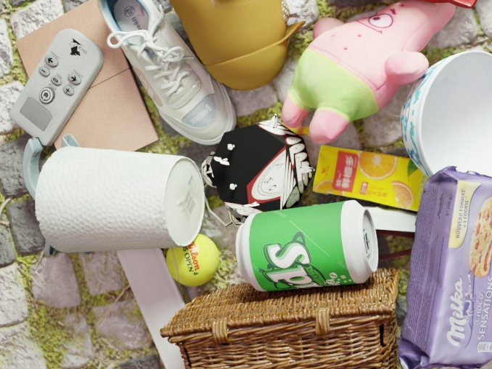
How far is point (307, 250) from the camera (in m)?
0.68
